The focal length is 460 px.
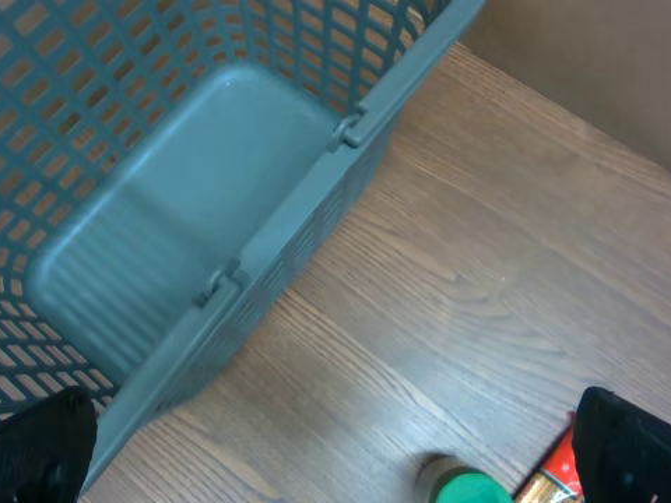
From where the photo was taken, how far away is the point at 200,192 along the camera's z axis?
1.670ft

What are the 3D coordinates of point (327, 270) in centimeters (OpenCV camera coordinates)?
(-0.9, 2.0, 49.4)

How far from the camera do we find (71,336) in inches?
18.18

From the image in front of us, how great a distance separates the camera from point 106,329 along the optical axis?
0.466 m

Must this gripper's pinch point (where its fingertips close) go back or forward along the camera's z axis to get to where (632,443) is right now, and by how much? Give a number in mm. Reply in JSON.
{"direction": "back", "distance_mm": 19}

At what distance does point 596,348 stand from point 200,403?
409 mm

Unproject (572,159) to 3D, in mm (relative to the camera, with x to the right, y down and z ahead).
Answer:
(275, -107, 530)

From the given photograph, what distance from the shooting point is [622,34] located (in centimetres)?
43.8

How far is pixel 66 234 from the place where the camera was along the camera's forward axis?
1.603 feet

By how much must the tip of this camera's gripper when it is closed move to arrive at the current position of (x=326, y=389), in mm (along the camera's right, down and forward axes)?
(-7, 105, 364)

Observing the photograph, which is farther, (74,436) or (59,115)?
(59,115)

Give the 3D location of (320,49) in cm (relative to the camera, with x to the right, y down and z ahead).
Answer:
(-1.5, -20.8, 46.7)

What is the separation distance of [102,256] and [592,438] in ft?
1.650

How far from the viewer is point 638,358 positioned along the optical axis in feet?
1.525

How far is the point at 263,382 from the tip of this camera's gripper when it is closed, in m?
0.386

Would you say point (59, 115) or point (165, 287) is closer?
point (59, 115)

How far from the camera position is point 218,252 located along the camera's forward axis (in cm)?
48.9

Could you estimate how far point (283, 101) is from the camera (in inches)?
21.31

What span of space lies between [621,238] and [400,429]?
320 millimetres

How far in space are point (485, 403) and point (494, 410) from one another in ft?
0.033

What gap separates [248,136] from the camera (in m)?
0.529

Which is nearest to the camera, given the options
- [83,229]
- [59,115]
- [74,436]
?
[74,436]

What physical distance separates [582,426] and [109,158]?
0.508 m

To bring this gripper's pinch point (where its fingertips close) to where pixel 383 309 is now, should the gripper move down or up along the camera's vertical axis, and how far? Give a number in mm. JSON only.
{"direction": "down", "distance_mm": 27}

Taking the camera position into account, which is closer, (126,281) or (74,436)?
(74,436)

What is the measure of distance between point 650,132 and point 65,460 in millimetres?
601

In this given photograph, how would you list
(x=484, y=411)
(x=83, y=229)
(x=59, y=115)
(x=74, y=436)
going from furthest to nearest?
(x=83, y=229) → (x=484, y=411) → (x=59, y=115) → (x=74, y=436)
